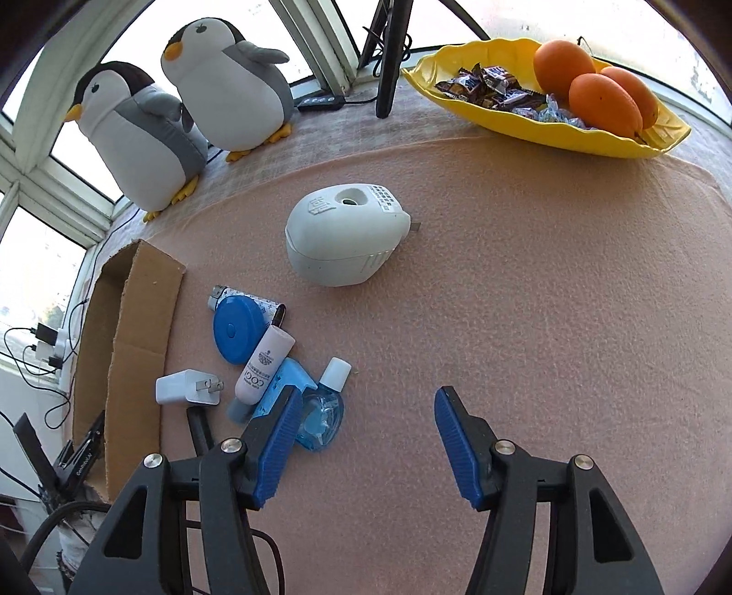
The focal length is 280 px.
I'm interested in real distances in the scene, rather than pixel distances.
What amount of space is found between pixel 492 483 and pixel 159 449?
278mm

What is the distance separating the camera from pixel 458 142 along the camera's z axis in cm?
19.7

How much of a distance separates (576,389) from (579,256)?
8.4 cm

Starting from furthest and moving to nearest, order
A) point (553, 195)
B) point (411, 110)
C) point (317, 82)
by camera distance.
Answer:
point (317, 82) > point (411, 110) > point (553, 195)

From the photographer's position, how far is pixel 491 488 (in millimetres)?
62

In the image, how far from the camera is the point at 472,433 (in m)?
0.08

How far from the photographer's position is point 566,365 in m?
0.13

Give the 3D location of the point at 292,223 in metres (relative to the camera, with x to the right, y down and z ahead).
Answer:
(-0.041, -0.052, 0.146)

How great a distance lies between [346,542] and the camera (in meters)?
0.13

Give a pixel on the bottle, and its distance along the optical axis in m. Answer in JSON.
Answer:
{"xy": [320, 412], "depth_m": 0.147}

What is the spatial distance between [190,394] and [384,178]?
219 mm

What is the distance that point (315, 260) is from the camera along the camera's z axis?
5.64 inches

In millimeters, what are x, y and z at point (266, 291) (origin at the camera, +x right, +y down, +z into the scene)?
(-77, -20, 206)

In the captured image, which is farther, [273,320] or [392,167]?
[392,167]

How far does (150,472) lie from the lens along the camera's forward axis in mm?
54

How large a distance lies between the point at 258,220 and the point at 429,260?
16.5 centimetres

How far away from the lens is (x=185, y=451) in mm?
186
